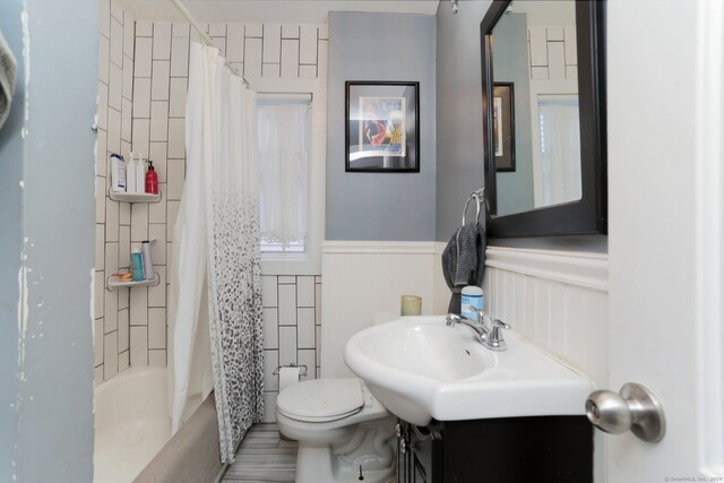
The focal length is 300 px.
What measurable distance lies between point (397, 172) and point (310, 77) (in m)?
0.83

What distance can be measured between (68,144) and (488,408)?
2.77ft

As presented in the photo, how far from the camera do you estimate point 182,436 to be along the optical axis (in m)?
1.24

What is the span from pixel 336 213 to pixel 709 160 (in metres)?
1.62

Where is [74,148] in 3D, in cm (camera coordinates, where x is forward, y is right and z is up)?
(47, -44, 14)

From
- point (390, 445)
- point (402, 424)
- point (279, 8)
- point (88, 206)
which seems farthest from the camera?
point (279, 8)

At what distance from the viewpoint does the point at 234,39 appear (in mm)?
1892

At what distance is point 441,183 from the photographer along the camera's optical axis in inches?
66.6

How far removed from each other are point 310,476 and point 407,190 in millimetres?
1508

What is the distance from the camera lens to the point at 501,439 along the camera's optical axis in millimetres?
624

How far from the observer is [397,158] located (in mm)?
1812

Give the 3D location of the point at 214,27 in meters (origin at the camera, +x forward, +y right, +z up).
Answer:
(1.89, -0.92, 1.34)

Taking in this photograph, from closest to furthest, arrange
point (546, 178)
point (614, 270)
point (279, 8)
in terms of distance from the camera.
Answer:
point (614, 270), point (546, 178), point (279, 8)

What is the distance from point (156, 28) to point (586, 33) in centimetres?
233

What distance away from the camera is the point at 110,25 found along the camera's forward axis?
1694 millimetres

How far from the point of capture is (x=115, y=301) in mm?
1787

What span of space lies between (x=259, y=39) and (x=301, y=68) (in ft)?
1.02

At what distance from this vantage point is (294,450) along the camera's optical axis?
1.67 m

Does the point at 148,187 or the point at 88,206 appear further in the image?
the point at 148,187

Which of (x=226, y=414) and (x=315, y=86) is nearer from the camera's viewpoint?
(x=226, y=414)

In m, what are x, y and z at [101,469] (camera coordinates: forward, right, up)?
(1.39, -1.20, -1.05)

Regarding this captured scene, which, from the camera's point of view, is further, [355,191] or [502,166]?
[355,191]

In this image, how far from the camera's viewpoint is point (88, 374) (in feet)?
1.63
